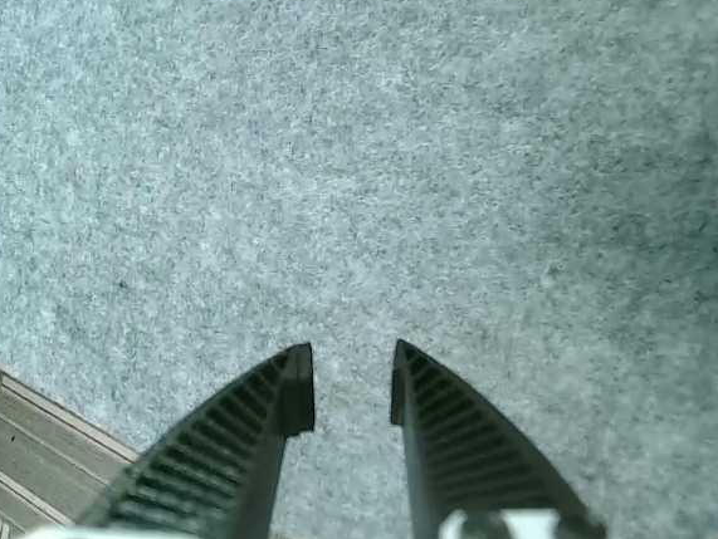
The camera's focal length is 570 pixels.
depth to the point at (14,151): 0.302 meters
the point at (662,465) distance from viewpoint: 0.194 meters
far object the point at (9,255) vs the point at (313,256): the point at (9,255)
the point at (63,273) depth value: 0.295 meters
